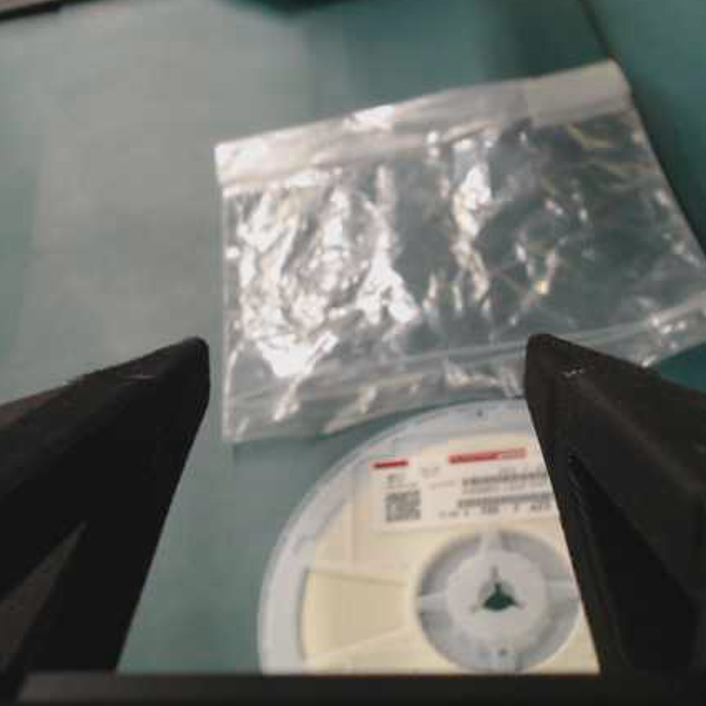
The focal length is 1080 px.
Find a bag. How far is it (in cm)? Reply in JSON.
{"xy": [452, 258], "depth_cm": 49.8}
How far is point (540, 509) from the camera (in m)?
0.40
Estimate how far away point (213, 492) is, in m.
0.44
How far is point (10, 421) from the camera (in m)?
0.11
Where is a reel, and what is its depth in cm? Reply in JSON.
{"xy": [452, 572], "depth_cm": 38.9}
